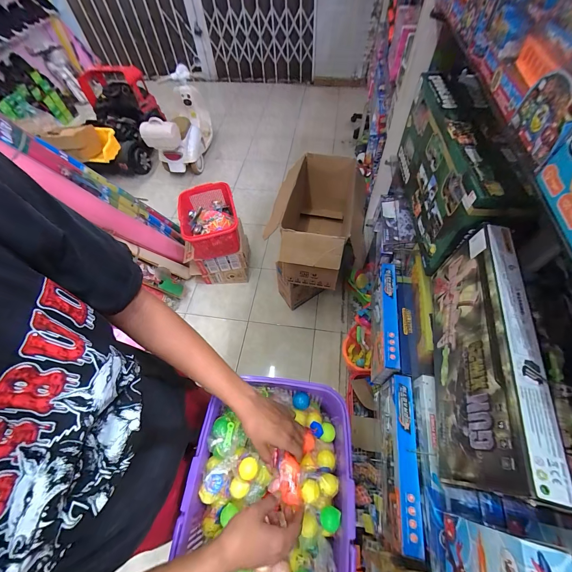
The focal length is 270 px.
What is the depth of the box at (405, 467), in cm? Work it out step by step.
Edges: (393, 375), (406, 558)
Physical size ≈ 45.9 cm
Size in pixels = √((406 − 393)² + (558 − 375)²) = 183 px
Distance from the camera = focal length × physical size ÷ size in pixels = 270 × 45.9 ÷ 183 = 67.7 cm
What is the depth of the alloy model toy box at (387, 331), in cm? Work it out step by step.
Edges: (386, 263), (386, 380)
Physical size ≈ 37.6 cm
Size in pixels = 380 − 263 = 117 px
Distance from the camera = focal length × physical size ÷ size in pixels = 270 × 37.6 ÷ 117 = 86.8 cm
